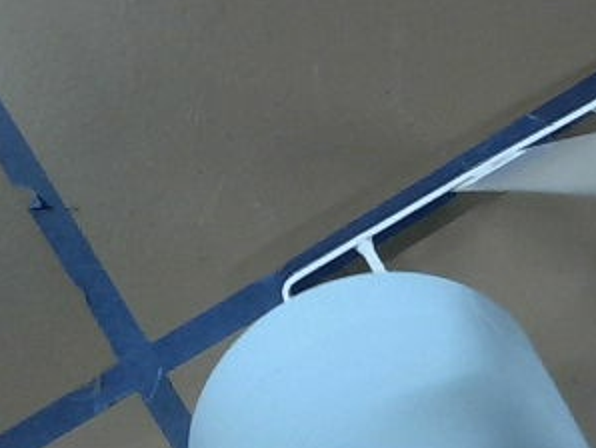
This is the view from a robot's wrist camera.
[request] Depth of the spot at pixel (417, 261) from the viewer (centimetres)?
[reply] 26.8 centimetres
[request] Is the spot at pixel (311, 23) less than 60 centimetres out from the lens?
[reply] yes
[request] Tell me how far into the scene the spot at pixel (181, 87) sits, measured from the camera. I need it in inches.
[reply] 10.6 inches
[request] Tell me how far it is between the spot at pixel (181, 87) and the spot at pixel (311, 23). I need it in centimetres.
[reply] 4.2 centimetres
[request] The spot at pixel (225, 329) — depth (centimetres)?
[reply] 27.1 centimetres
